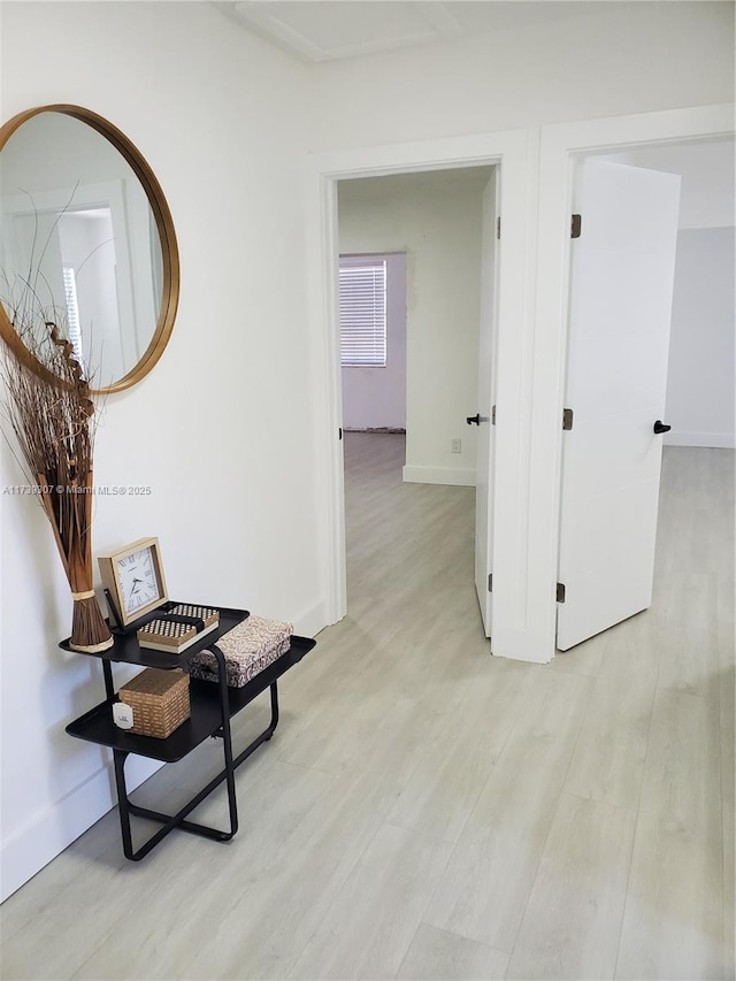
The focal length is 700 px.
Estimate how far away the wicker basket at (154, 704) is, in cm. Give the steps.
Opposite edges: (117, 701), (190, 701)
Actual span ≈ 19.0 cm
Span in pixels = 190 - 117 = 73 px
Distance = focal length * actual span / span in pixels = 700 * 19.0 / 73 = 182.2 cm
